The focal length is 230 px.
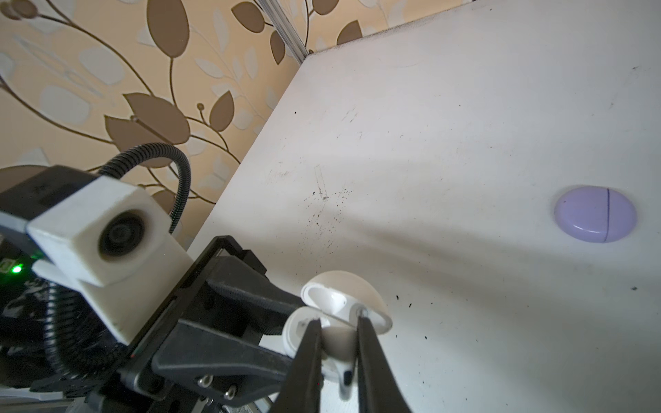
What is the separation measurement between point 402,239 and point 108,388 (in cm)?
27.2

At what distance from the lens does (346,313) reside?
113 mm

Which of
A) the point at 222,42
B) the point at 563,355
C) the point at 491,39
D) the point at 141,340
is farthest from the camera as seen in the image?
the point at 222,42

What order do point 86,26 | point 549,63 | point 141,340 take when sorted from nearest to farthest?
point 141,340 → point 549,63 → point 86,26

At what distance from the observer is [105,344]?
0.129 m

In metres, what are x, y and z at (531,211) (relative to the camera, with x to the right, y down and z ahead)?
(0.201, 0.011, 0.242)

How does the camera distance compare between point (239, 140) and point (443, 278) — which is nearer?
point (443, 278)

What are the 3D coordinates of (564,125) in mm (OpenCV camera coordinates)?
(257, -79, 264)

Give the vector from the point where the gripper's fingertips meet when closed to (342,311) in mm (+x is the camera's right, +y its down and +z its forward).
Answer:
(3, 1, 19)

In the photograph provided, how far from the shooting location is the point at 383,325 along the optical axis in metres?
0.115

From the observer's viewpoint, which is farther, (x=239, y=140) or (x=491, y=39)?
(x=239, y=140)

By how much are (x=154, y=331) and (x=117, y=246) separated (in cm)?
5.7

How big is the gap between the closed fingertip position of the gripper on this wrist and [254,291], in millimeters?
66

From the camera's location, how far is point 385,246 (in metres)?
0.306

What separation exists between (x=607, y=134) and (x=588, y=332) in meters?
0.189

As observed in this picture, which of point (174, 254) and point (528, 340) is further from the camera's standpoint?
point (528, 340)

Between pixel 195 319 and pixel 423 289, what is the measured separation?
21.9cm

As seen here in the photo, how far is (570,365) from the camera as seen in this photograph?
0.593 feet

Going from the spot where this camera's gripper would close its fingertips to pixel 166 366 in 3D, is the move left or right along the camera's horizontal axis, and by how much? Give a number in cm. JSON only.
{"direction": "left", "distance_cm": 8.2}

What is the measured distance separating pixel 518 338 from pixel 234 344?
0.231m

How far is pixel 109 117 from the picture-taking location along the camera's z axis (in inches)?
18.78

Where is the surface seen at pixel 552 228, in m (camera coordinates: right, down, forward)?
(0.208, 0.026, 0.226)

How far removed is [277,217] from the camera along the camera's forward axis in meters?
0.444

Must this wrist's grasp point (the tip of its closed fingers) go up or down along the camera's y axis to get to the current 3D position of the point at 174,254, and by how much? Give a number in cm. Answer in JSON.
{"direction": "up", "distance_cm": 2.0}

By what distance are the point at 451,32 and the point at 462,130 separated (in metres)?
0.241

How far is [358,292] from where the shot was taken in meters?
0.113

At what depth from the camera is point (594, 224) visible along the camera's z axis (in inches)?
7.75
